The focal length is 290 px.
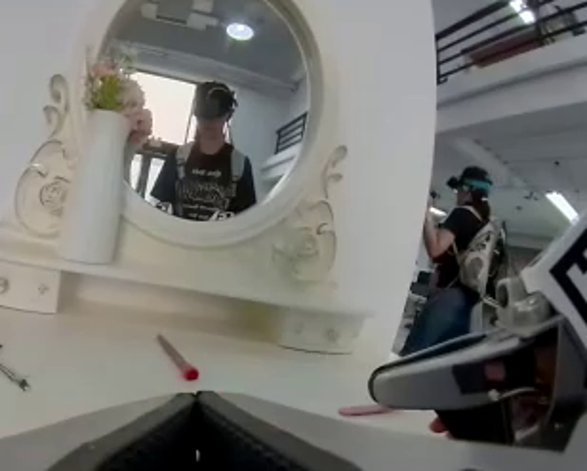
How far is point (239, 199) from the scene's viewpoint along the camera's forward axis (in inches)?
22.84

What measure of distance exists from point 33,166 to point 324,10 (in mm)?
732

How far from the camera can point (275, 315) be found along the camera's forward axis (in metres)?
0.53

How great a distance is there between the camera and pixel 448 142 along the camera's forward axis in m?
3.30

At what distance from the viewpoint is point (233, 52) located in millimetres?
569

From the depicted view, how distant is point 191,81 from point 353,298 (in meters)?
0.61

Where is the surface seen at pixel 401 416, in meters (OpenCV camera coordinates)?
(0.153, 0.226, 0.344)

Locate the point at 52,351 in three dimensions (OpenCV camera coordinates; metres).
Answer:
(-0.266, 0.134, 0.232)

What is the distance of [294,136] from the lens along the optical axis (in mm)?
636

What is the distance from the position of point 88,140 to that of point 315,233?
0.47 metres

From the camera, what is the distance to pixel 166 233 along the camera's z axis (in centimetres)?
48.4

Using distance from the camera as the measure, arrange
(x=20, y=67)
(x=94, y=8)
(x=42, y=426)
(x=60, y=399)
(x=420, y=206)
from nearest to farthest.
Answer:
(x=42, y=426)
(x=60, y=399)
(x=20, y=67)
(x=94, y=8)
(x=420, y=206)

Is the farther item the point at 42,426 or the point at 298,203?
the point at 298,203

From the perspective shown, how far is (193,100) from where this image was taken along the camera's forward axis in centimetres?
54.0

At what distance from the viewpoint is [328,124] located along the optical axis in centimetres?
63.1

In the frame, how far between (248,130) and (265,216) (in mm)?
189

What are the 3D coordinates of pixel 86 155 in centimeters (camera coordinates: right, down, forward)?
(-29.7, -12.9, 34.6)

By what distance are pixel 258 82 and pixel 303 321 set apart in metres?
0.50

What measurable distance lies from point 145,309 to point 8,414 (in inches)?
13.66

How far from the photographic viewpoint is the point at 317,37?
610 mm

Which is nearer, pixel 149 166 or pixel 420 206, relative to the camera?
pixel 149 166

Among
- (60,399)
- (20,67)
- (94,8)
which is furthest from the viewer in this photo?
(94,8)

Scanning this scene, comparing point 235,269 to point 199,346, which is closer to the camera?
point 199,346
